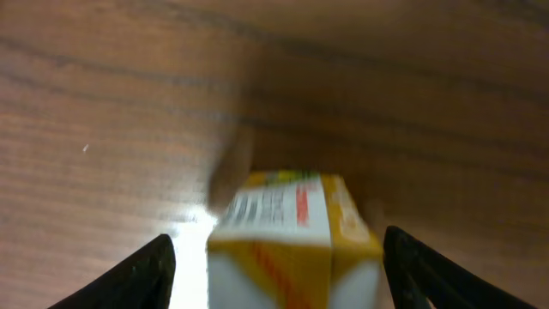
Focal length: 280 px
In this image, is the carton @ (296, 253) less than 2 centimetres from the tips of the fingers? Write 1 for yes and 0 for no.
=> 0
